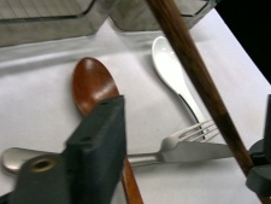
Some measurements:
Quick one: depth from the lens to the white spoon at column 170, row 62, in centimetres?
around 29.4 cm
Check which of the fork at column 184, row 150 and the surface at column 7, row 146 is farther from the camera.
the fork at column 184, row 150
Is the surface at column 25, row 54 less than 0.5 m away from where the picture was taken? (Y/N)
Y
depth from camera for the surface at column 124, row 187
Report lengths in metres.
around 0.182 m
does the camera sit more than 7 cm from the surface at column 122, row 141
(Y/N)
Y
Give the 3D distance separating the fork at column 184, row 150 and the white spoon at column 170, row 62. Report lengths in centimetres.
around 10.7 cm
